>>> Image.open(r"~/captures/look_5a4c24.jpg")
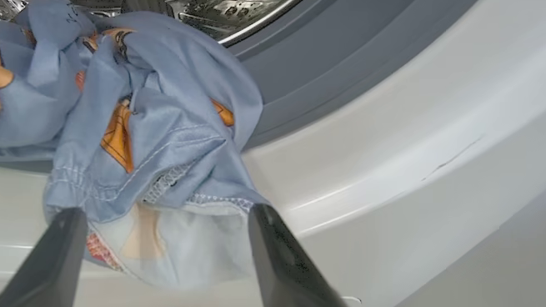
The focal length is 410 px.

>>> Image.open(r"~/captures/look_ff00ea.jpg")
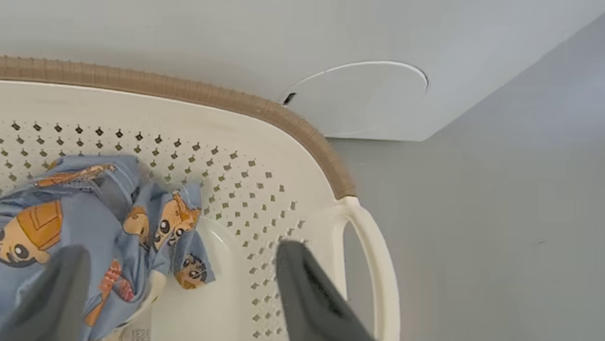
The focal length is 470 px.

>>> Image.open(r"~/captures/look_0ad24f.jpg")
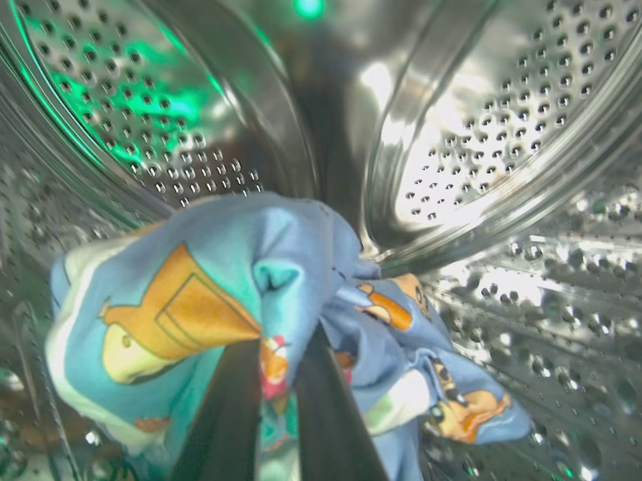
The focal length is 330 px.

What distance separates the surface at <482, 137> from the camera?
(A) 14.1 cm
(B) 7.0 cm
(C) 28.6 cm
(C) 28.6 cm

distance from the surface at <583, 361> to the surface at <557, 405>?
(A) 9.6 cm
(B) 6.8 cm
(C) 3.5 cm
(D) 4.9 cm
(C) 3.5 cm

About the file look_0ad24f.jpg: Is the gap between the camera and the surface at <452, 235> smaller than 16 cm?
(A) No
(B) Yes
(A) No

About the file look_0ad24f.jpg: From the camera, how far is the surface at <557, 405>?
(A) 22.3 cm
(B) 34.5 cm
(A) 22.3 cm

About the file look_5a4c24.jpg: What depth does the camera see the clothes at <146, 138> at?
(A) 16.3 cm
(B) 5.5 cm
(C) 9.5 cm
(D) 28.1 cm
(A) 16.3 cm

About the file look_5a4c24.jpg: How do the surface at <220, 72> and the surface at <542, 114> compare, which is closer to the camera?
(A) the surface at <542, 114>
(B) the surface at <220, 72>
(B) the surface at <220, 72>

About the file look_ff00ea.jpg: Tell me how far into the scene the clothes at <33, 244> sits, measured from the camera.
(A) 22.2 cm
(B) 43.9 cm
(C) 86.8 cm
(A) 22.2 cm

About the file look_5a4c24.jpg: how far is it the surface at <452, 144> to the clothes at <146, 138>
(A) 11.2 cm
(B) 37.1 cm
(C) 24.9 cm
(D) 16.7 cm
(D) 16.7 cm

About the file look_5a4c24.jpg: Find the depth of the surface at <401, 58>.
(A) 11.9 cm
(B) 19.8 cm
(B) 19.8 cm

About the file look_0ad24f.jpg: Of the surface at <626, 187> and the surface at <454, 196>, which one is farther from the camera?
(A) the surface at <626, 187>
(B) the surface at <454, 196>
(B) the surface at <454, 196>

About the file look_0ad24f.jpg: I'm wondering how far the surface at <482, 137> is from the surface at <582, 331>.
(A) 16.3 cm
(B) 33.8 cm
(A) 16.3 cm

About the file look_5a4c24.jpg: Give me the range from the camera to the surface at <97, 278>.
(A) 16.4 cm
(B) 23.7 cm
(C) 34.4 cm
(B) 23.7 cm

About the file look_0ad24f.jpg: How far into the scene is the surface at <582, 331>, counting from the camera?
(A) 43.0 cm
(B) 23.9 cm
(B) 23.9 cm

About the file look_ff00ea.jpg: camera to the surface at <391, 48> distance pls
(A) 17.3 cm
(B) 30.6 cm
(B) 30.6 cm

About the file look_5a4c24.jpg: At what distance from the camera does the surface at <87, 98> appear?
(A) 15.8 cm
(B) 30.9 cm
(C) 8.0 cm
(A) 15.8 cm

